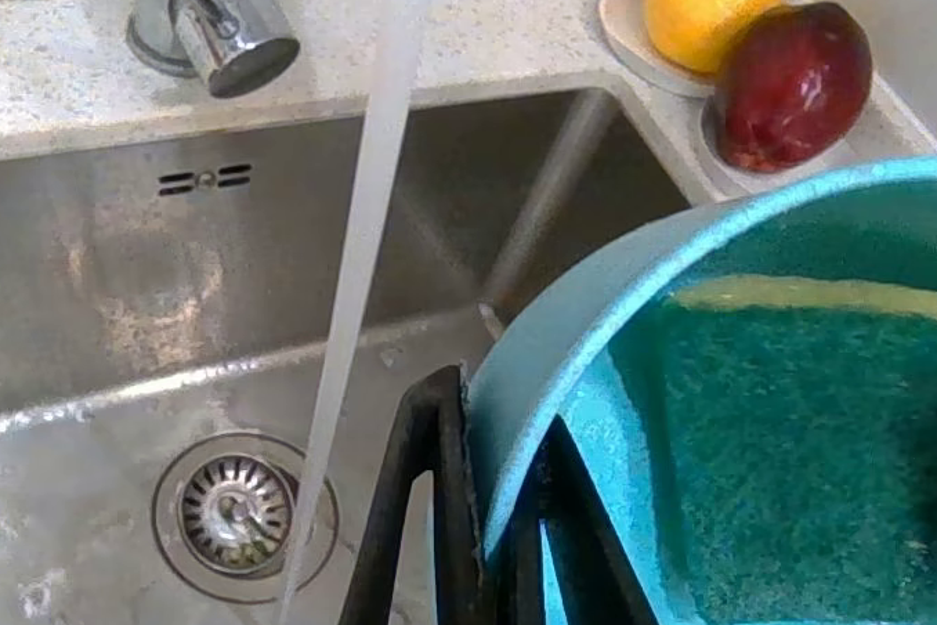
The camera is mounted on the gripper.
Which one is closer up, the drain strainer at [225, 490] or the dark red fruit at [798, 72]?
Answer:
the dark red fruit
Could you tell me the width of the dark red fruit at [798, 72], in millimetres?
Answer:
roughly 69 mm
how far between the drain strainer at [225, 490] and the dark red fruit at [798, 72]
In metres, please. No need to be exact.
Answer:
roughly 0.40 m
